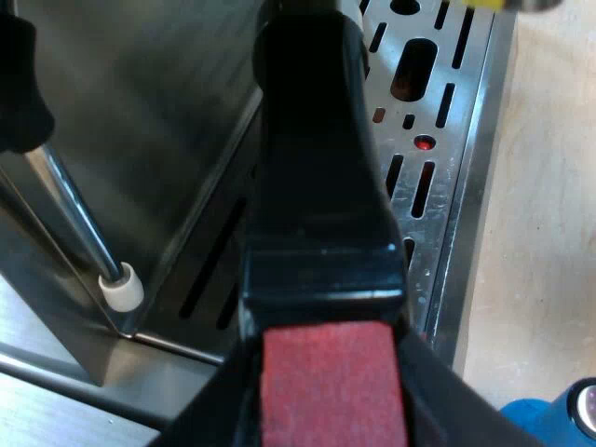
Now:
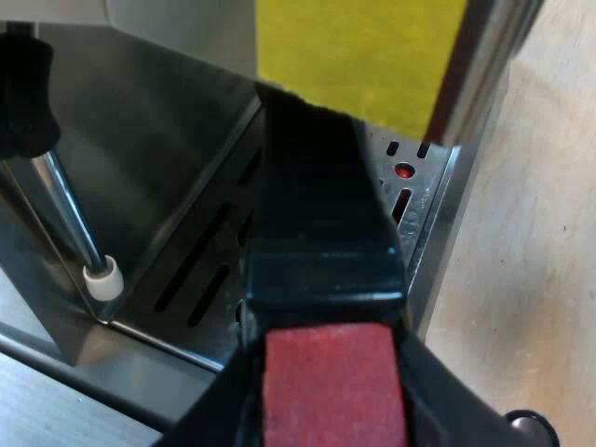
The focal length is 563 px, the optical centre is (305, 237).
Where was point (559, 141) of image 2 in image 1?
[578, 98]
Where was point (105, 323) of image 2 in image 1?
[129, 337]
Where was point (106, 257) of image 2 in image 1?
[122, 264]
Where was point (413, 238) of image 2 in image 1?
[444, 211]
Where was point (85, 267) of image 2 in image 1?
[100, 277]
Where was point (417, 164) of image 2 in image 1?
[437, 135]
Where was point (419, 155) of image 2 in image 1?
[438, 125]
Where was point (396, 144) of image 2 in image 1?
[412, 117]
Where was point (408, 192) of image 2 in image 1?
[431, 164]
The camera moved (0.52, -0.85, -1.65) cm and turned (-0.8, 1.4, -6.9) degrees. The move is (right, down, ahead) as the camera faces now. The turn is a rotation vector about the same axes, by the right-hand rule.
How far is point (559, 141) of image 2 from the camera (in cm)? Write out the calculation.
Same point in image 1: (578, 98)
Lens distortion: small
With the camera's turn undone = (578, 98) rotated by (0.8, -1.4, 6.9) degrees = (577, 124)
Shift in x = 577 - 559 = 18 px
Pixels from centre = 577 - 305 = 272 px
Depth = (focal length * move right - pixels from centre * move ahead) / shift = (563 * 0.52 - 272 * (-1.65)) / 18 = (292.76 - (-448.8)) / 18 = 741.56 / 18 = 41.2 cm
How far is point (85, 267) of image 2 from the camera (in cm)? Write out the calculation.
Same point in image 1: (100, 277)
Lens distortion: small
With the camera's turn undone = (100, 277) rotated by (0.8, -1.4, 6.9) degrees = (82, 244)
Shift in y = 244 - 267 = -23 px
Pixels from centre = 244 - 237 = 7 px
Depth = (focal length * move down - pixels from centre * move ahead) / shift = (563 * (-0.85) - 7 * (-1.65)) / (-23) = (-478.55 - (-11.55)) / (-23) = -467 / (-23) = 20.3 cm
